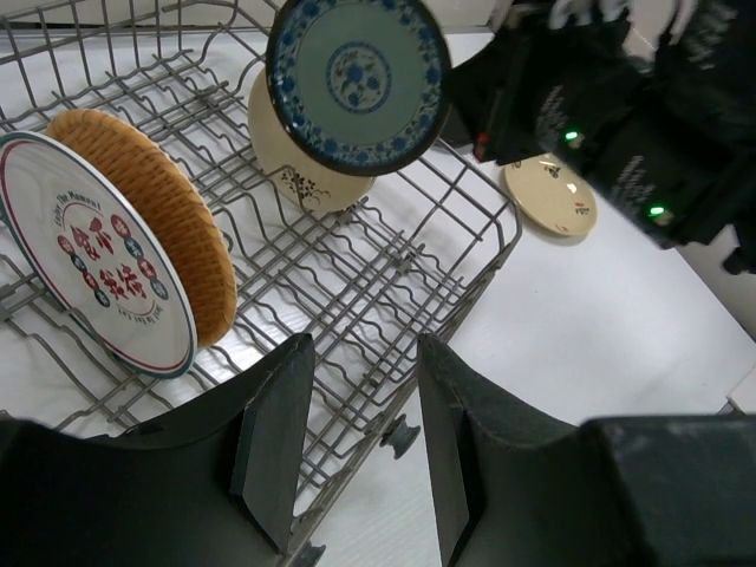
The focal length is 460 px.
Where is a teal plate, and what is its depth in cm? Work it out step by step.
Location: (358, 67)
Endpoints: (268, 88), (440, 88)
Apparent span = 440 - 268 = 172 px
True span: about 13.9 cm
Depth = focal length * true span / apparent span = 460 * 13.9 / 172 = 37.2 cm
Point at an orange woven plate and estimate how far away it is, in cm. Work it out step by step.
Location: (132, 162)
Endpoints: (84, 110), (233, 316)
Apparent span = sqrt((233 - 84)^2 + (316 - 110)^2) = 254 px
True span: about 14.8 cm
Depth = focal length * true span / apparent span = 460 * 14.8 / 254 = 26.8 cm
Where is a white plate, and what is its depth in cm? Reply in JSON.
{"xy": [92, 251], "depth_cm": 30.4}
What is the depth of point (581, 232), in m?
0.62
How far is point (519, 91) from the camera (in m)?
0.24
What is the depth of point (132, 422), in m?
0.34
